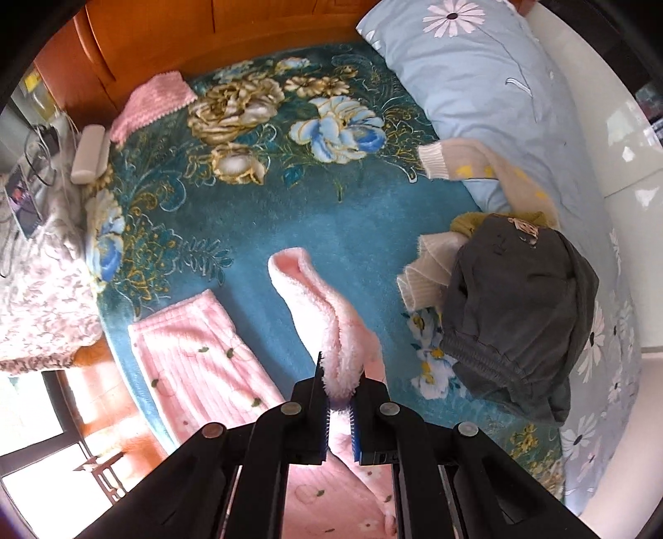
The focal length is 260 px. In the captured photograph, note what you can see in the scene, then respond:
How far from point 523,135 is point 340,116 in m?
0.394

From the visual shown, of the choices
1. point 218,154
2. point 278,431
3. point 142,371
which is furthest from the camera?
point 218,154

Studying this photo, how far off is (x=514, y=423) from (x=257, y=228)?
0.681 metres

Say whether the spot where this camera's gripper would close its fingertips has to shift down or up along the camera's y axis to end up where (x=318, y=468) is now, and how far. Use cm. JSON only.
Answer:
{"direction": "down", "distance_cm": 24.8}

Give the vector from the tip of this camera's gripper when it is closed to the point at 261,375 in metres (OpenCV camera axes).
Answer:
(-0.103, 0.090, 0.202)

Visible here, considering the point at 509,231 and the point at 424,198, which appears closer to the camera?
the point at 509,231

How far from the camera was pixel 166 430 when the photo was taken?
0.291 metres

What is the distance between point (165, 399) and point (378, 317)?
363mm

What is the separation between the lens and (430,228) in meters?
0.449

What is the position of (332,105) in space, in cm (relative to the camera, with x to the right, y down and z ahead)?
(-0.4, -39.7, 45.2)

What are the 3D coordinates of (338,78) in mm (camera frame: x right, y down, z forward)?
(9, -511, 468)

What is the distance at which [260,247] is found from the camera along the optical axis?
374 millimetres

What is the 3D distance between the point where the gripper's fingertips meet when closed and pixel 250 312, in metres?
0.253

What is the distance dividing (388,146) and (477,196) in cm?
21.6

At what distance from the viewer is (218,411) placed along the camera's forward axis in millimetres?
309

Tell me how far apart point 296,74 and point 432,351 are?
665 millimetres

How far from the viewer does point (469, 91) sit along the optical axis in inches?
14.04

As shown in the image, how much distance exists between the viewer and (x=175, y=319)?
325mm

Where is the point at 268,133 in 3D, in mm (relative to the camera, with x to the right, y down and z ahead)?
(-127, -293, 409)

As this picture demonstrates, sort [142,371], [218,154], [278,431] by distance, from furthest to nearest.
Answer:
[218,154] > [142,371] > [278,431]

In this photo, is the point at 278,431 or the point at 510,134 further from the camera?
the point at 510,134

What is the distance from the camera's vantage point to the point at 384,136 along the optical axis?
474mm

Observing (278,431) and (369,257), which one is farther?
(369,257)

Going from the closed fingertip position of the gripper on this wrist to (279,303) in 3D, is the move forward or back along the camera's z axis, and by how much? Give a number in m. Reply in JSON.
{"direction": "forward", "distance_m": 0.228}

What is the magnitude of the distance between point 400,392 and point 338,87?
655 mm

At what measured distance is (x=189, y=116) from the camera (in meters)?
0.374

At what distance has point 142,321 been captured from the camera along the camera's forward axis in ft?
1.031
